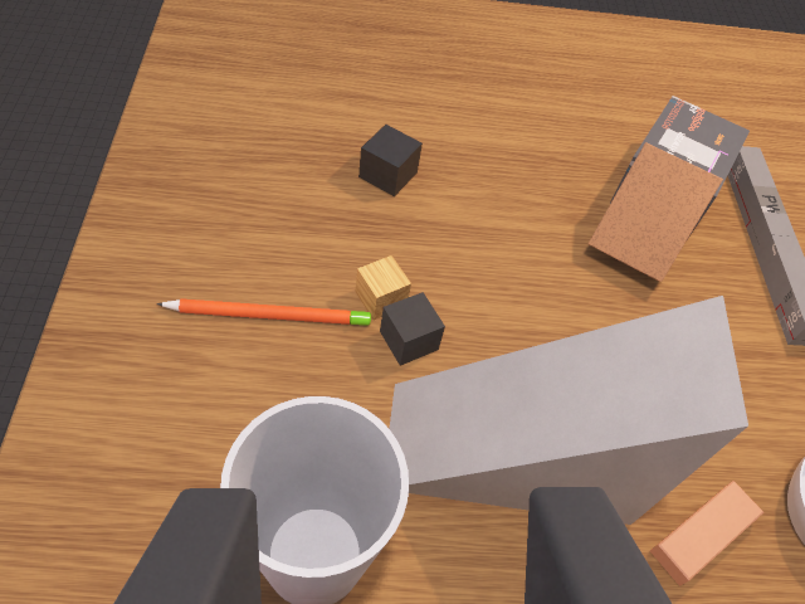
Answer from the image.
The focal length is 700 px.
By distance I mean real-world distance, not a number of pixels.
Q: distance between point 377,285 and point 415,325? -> ~3.7cm
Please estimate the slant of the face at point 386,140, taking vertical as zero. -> ~90 degrees
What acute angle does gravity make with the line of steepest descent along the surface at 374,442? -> ~6 degrees
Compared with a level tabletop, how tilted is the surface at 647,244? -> ~45 degrees
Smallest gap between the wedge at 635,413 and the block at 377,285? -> ~4.6cm
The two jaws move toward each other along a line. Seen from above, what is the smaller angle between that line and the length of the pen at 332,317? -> ~1 degree
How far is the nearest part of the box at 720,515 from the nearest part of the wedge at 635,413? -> ~1.6cm
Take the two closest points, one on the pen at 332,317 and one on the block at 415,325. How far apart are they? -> ~0.7cm
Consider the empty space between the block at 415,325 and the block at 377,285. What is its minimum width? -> ~0.9cm
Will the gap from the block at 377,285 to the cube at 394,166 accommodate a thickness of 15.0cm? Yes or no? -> no
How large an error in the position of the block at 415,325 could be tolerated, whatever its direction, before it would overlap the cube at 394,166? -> ~10.2cm
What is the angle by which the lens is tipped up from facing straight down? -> ~35 degrees
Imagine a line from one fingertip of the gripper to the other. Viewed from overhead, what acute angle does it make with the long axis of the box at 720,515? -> ~35 degrees
